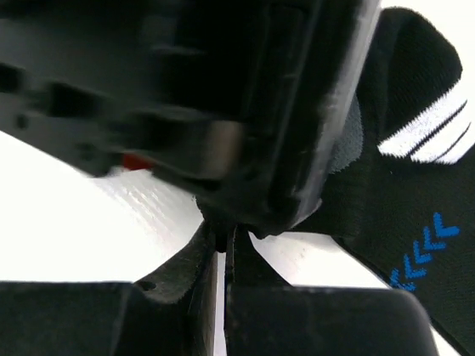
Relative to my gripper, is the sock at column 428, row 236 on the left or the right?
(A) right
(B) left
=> A
